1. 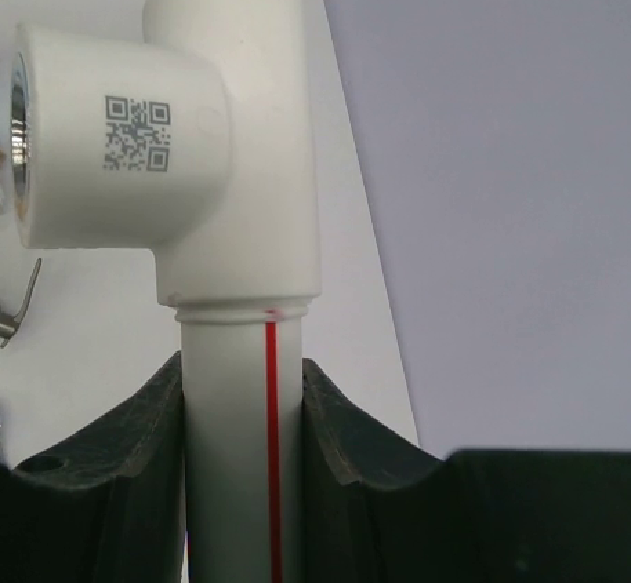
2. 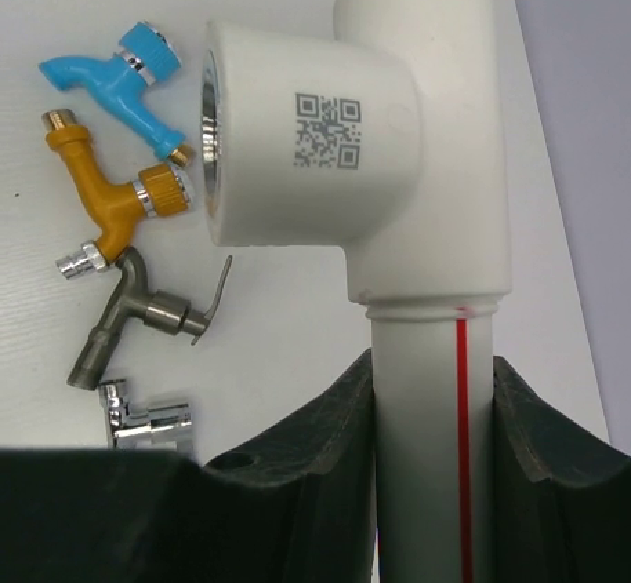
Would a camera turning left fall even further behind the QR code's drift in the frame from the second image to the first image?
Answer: No.
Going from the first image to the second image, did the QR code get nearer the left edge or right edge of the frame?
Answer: Right edge.
